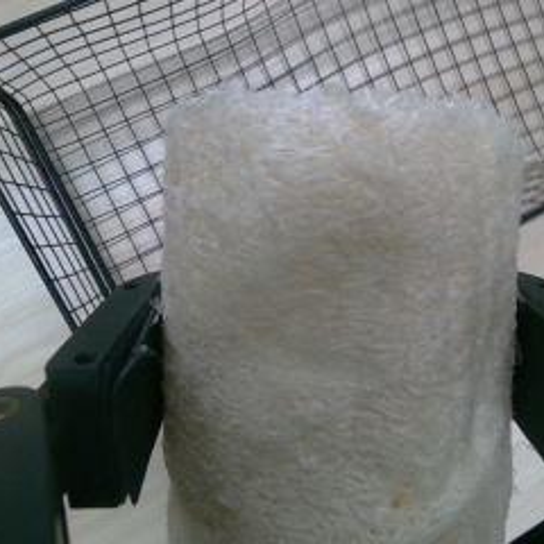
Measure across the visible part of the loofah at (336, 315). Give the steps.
Actual size ≈ 5.6 cm
Edge pixels: (164, 315), (513, 315)
Size in the image = 513 - 164 = 349 px
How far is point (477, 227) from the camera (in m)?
0.069
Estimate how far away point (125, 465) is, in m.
0.070
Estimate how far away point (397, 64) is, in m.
0.274
